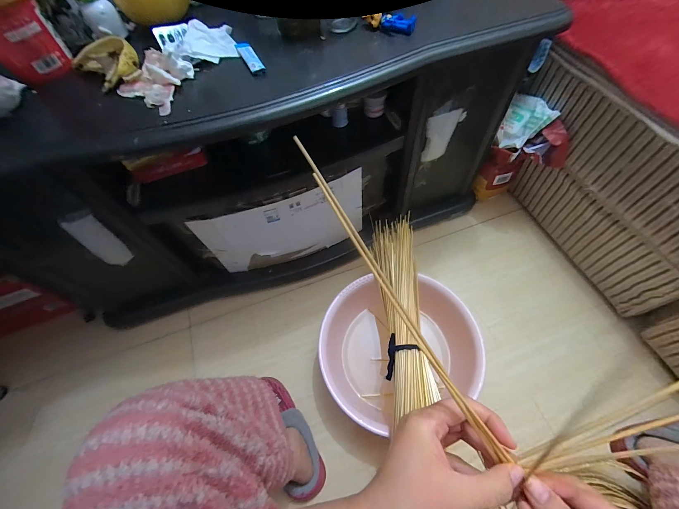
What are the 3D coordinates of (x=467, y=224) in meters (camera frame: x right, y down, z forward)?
(0.405, -0.096, 0.940)

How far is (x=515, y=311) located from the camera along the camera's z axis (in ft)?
2.671

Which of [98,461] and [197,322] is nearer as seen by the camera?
[98,461]

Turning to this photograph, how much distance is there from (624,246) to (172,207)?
3.363 ft

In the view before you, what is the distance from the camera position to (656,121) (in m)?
0.559

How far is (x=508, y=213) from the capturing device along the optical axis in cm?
95.0

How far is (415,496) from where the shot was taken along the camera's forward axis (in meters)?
0.222

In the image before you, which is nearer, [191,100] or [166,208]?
[191,100]

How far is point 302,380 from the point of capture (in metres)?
0.761

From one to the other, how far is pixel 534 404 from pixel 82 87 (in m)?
1.124

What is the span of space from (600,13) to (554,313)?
726 mm

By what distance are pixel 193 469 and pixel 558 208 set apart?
0.990 m

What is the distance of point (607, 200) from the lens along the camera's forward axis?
681 mm

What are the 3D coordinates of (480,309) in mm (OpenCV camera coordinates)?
(392, 153, 829)

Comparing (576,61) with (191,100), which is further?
(576,61)

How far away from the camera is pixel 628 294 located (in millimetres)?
711

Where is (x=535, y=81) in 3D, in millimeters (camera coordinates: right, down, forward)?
(507, -448, 766)

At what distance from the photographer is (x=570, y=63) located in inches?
26.32

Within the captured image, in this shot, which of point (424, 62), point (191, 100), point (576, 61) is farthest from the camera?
point (576, 61)

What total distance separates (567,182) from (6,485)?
1.591 metres

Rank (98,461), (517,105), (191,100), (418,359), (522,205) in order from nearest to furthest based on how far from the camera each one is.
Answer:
(98,461) → (191,100) → (418,359) → (517,105) → (522,205)

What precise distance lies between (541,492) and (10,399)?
1.223m

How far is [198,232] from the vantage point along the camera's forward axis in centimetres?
66.8
